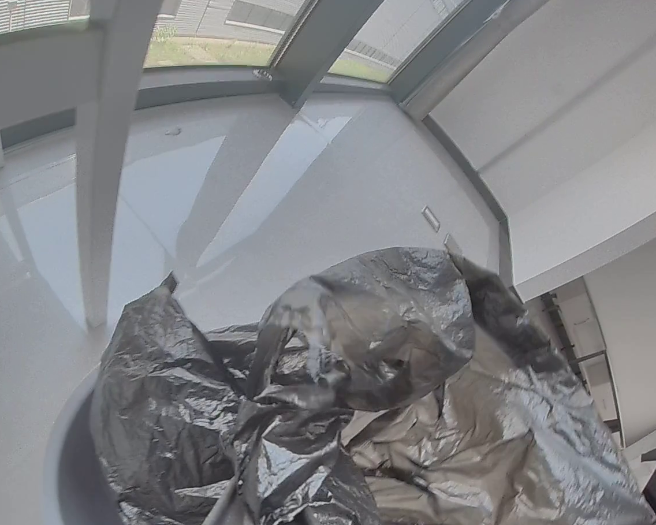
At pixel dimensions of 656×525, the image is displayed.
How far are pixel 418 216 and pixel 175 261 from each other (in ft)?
3.48

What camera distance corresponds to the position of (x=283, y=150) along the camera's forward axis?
0.88 meters

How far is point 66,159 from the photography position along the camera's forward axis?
42.6cm

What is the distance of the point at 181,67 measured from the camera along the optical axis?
0.70 m

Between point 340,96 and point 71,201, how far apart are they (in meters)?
1.44

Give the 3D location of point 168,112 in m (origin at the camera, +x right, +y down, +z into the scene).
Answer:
(-0.378, -0.398, 0.662)

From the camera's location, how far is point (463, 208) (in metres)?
1.96

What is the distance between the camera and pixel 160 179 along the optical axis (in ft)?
1.80

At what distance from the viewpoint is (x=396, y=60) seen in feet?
6.61

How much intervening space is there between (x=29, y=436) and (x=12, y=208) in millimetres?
370

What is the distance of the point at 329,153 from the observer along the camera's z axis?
1.06 meters

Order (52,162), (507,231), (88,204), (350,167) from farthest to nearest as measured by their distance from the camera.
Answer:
(507,231) → (350,167) → (52,162) → (88,204)

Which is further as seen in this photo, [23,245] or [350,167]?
[350,167]

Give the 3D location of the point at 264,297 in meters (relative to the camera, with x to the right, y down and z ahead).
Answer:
(-0.121, 0.067, 0.569)

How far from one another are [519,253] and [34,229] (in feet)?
7.55

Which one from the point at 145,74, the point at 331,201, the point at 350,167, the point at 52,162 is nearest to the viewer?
the point at 52,162

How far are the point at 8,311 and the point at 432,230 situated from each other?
55.59 inches

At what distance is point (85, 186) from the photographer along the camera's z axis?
164mm

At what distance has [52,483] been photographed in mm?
91

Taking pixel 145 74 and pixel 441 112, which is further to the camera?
pixel 441 112

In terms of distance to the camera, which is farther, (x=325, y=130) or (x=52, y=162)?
(x=325, y=130)

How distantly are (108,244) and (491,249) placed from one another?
216.7 centimetres

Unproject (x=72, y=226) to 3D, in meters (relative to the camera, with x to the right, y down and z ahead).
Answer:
(-0.411, -0.080, 0.382)
